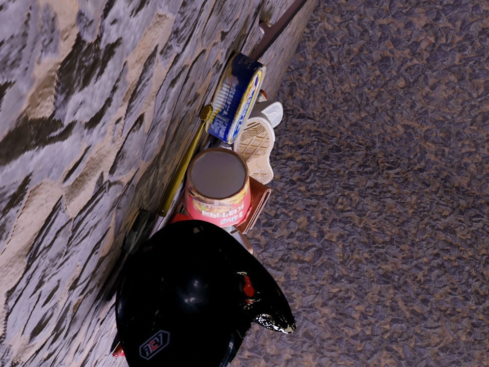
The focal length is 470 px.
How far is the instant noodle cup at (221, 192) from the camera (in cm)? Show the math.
Edge pixels: (222, 147), (222, 228)
True size across the view ~ 14.9 cm
Apparent size = 228 - 147 = 81 px
Depth = focal length * true size / apparent size = 470 * 14.9 / 81 = 86.5 cm
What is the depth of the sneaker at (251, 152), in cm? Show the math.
Edge pixels: (255, 111), (253, 178)
True size across the view ~ 13.9 cm
Apparent size = sqrt((255 - 253)**2 + (178 - 111)**2) = 67 px
Depth = focal length * true size / apparent size = 470 * 13.9 / 67 = 97.5 cm
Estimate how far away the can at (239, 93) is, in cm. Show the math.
Edge pixels: (251, 58), (216, 137)
True size across the view ~ 14.0 cm
Apparent size = sqrt((251 - 216)**2 + (137 - 58)**2) = 86 px
Depth = focal length * true size / apparent size = 470 * 14.0 / 86 = 76.5 cm
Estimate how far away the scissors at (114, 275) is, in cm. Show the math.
Edge pixels: (149, 211), (95, 312)
True size across the view ~ 15.3 cm
Apparent size = sqrt((149 - 95)**2 + (312 - 211)**2) = 115 px
Depth = focal length * true size / apparent size = 470 * 15.3 / 115 = 62.5 cm
